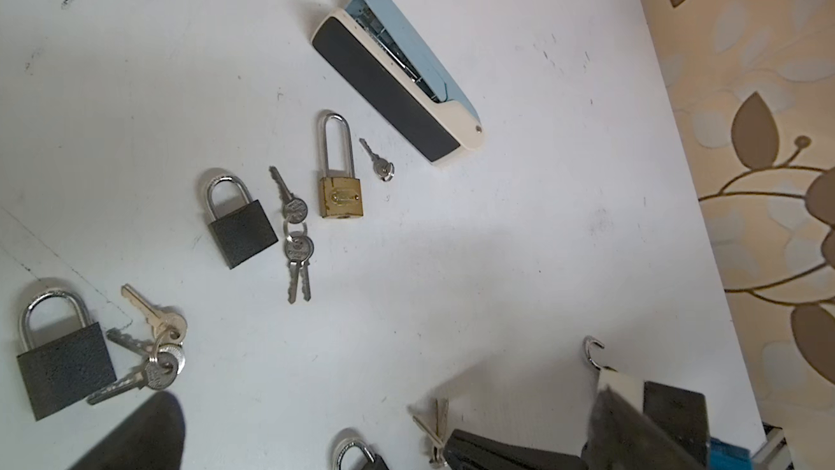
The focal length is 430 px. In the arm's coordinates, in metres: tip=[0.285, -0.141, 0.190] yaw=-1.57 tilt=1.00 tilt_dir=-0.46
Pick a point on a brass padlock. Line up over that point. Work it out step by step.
Brass padlock: at (341, 198)
Where the gripper would land: (197, 386)
Error right in the picture: about 0.073 m
Error up in the picture: about 0.109 m
Picture right, in the arm's axes = (cos(yaw), sin(yaw)) = (cos(-1.57), sin(-1.57)) = (0.001, -1.000)
Picture up, in the arm's axes = (-sin(yaw), cos(yaw)) = (1.000, 0.001)
Move = error right * picture right + error up * picture up = 0.073 * (0.001, -1.000) + 0.109 * (1.000, 0.001) = (0.109, -0.073) m
Goal = tip + move = (0.285, -0.141) + (0.109, -0.073) = (0.394, -0.214) m
Length of the move = sqrt(0.109^2 + (-0.073)^2) = 0.131 m
Lined up before the move (within 0.02 m)? 0.131 >= 0.02, so no
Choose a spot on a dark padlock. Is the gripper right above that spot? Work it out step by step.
Dark padlock: at (65, 368)
Where the gripper would land: (197, 386)
Error right in the picture: about -0.061 m
Error up in the picture: about 0.009 m
Picture right, in the arm's axes = (cos(yaw), sin(yaw)) = (cos(-1.57), sin(-1.57)) = (0.001, -1.000)
Picture up, in the arm's axes = (-sin(yaw), cos(yaw)) = (1.000, 0.001)
Move = error right * picture right + error up * picture up = -0.061 * (0.001, -1.000) + 0.009 * (1.000, 0.001) = (0.009, 0.061) m
Goal = tip + move = (0.285, -0.141) + (0.009, 0.061) = (0.294, -0.080) m
Length of the move = sqrt(0.009^2 + 0.061^2) = 0.062 m
Lined up (within 0.02 m)? 0.062 >= 0.02, so no
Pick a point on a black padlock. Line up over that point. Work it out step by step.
Black padlock: at (243, 233)
Where the gripper would land: (197, 386)
Error right in the picture: about 0.011 m
Error up in the picture: about 0.078 m
Picture right, in the arm's axes = (cos(yaw), sin(yaw)) = (cos(-1.57), sin(-1.57)) = (0.001, -1.000)
Picture up, in the arm's axes = (-sin(yaw), cos(yaw)) = (1.000, 0.001)
Move = error right * picture right + error up * picture up = 0.011 * (0.001, -1.000) + 0.078 * (1.000, 0.001) = (0.078, -0.011) m
Goal = tip + move = (0.285, -0.141) + (0.078, -0.011) = (0.363, -0.152) m
Length of the move = sqrt(0.078^2 + (-0.011)^2) = 0.079 m
Lined up before the move (within 0.02 m)? 0.079 >= 0.02, so no
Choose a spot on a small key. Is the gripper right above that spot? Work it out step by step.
Small key: at (383, 169)
Where the gripper would land: (197, 386)
Error right in the picture: about 0.113 m
Error up in the picture: about 0.141 m
Picture right, in the arm's axes = (cos(yaw), sin(yaw)) = (cos(-1.57), sin(-1.57)) = (0.001, -1.000)
Picture up, in the arm's axes = (-sin(yaw), cos(yaw)) = (1.000, 0.001)
Move = error right * picture right + error up * picture up = 0.113 * (0.001, -1.000) + 0.141 * (1.000, 0.001) = (0.141, -0.113) m
Goal = tip + move = (0.285, -0.141) + (0.141, -0.113) = (0.426, -0.254) m
Length of the move = sqrt(0.141^2 + (-0.113)^2) = 0.181 m
Lined up (within 0.02 m)? 0.181 >= 0.02, so no
